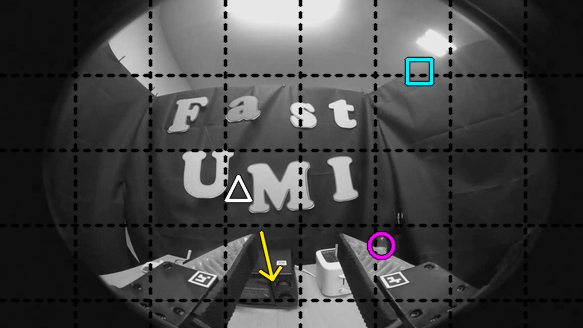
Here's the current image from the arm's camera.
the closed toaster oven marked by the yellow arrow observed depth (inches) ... 13.0
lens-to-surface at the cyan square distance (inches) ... 27.4
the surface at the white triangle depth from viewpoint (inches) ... 33.8
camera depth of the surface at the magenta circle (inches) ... 20.6
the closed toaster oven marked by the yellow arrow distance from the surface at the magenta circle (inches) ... 17.7
